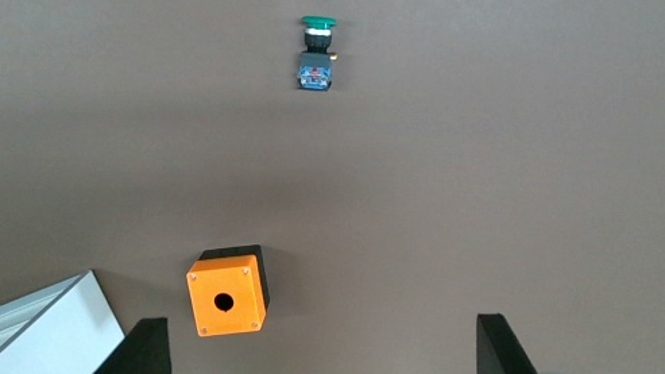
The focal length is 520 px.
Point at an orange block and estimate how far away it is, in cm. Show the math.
Location: (227, 286)
Edges: (222, 250), (232, 333)
Size in the image = √((232 − 222)² + (333 − 250)²) = 84 px
Real size ≈ 9.5 cm
Distance = focal length × real size / size in the image = 520 × 9.5 / 84 = 58.8 cm
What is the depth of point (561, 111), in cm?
59.7
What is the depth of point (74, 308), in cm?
57.5
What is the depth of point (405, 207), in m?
0.620
